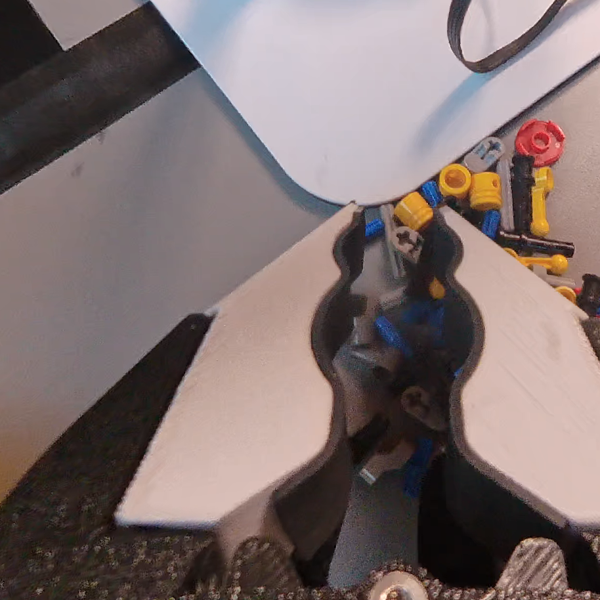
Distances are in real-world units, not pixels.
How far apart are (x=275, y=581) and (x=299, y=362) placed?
0.035 meters

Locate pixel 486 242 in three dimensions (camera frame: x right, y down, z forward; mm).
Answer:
(43, -13, 112)

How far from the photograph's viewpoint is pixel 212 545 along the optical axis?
0.067 m

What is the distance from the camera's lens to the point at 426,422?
14.6 cm

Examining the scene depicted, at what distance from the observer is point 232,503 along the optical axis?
2.75 inches

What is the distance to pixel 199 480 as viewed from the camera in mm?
73

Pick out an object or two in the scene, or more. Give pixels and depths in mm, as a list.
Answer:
- yellow bush (415,211): 154 mm

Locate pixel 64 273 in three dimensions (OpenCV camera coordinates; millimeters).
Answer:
(-68, -9, 181)

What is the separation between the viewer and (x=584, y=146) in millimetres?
155

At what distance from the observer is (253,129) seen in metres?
0.177

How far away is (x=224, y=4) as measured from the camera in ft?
0.605

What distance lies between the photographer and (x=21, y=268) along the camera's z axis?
18.4 centimetres
